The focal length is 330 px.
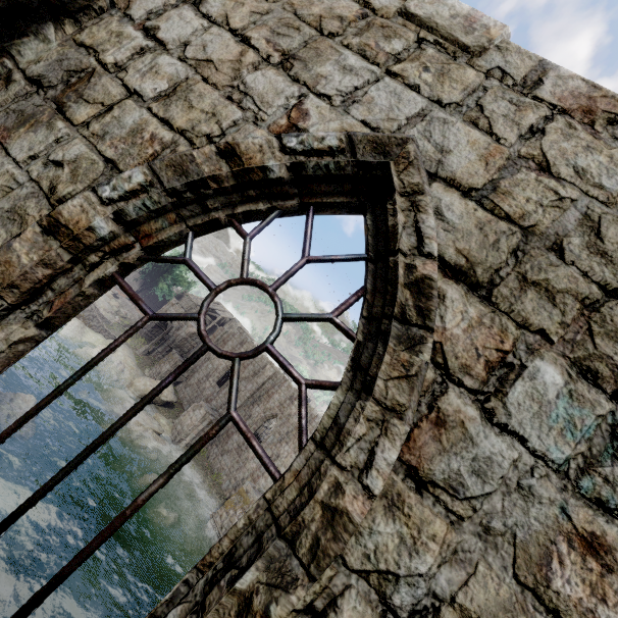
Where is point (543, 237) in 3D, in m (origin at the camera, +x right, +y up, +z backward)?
(1.17, 0.36, -1.64)

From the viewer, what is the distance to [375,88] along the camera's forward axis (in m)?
2.03

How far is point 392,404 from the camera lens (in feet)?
4.49

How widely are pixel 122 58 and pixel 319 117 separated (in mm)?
1499

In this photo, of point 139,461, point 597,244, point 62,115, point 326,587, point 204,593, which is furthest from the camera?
point 139,461

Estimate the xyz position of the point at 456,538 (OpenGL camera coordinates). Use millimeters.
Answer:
(553, -864, -1237)

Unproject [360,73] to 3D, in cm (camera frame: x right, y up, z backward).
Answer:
(33, 151, -208)

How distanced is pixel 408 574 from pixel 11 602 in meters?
16.8

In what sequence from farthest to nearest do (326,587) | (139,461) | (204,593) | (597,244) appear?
1. (139,461)
2. (597,244)
3. (204,593)
4. (326,587)

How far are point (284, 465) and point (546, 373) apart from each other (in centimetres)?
2759

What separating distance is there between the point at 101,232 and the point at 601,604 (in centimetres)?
269

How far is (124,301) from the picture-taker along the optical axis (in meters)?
51.4

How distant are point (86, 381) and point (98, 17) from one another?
1199 inches

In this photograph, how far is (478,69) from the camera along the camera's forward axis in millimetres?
2045

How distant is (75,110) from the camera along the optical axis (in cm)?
209

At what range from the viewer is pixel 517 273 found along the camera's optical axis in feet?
5.18

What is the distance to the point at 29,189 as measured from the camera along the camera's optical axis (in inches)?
74.5

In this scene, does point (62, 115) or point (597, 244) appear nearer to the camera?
point (597, 244)

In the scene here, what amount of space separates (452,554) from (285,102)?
2.44 m

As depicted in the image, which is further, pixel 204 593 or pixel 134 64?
pixel 134 64

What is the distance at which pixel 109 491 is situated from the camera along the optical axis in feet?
61.4

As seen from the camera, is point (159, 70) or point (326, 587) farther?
point (159, 70)

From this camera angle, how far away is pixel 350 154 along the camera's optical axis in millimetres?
1842
